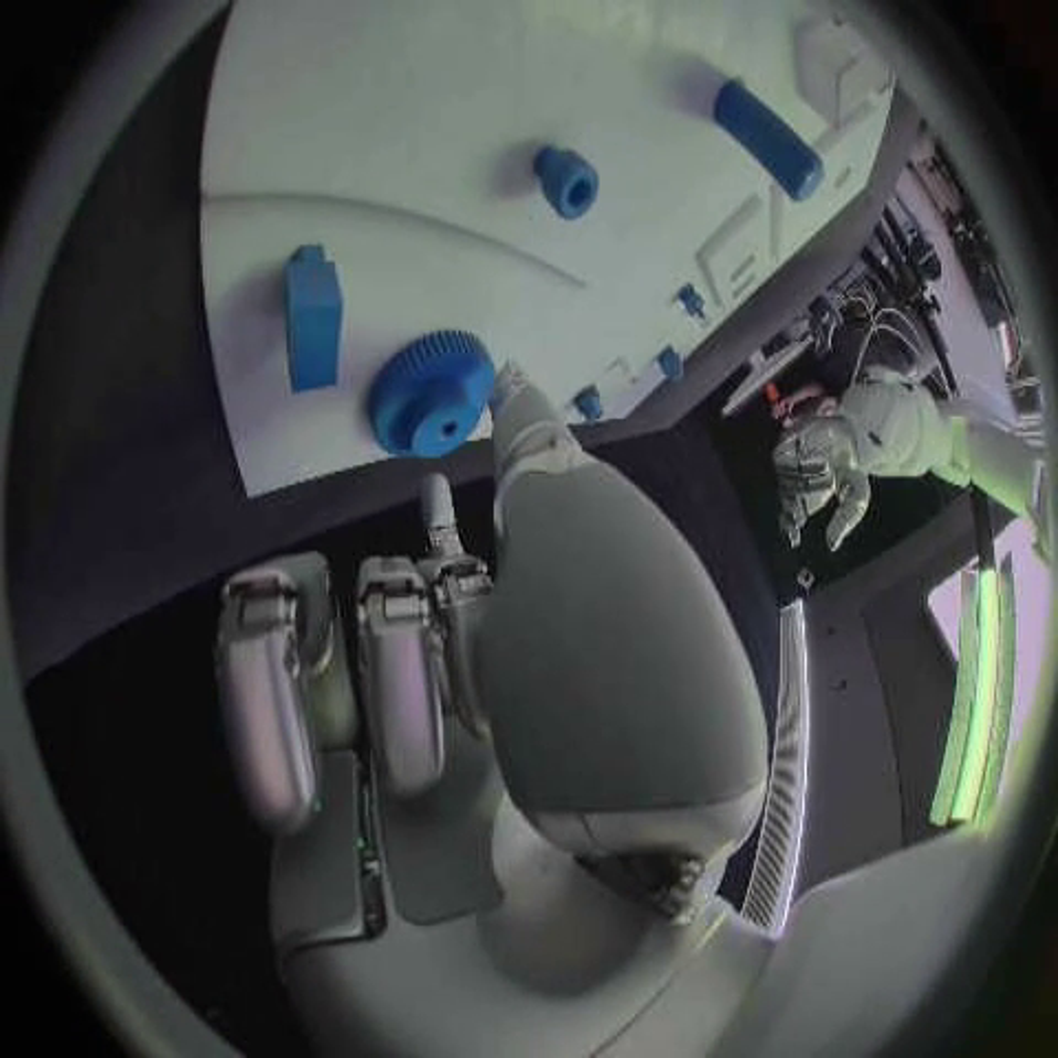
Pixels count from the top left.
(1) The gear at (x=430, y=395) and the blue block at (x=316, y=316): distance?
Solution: About 6.5 cm.
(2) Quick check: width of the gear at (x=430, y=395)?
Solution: roughly 5.9 cm
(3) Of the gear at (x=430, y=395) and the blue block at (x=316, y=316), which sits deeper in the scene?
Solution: The farther one is the gear.
